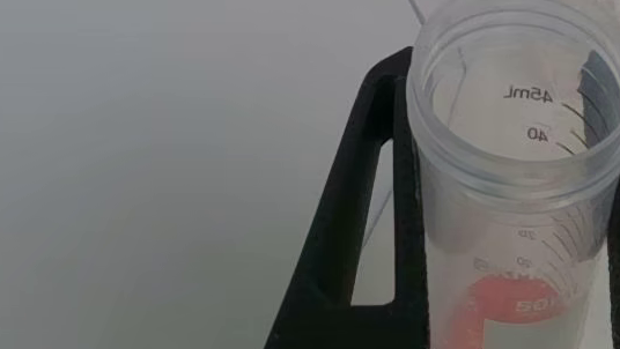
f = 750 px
The surface at x=152, y=188 is at a depth of 36 cm.
The surface at x=125, y=82 lies at roughly 34 cm from the camera.
The segment joining the surface at x=125, y=82 and the surface at x=152, y=188 has a length of 5 cm.
For the surface at x=317, y=59 versus the surface at x=78, y=26, closer to the camera is the surface at x=78, y=26.
From the viewpoint of this photo, the surface at x=170, y=91 is 36 cm away.
In the real scene, the surface at x=183, y=298 and the surface at x=170, y=91 are separated by 10 cm, point to point.
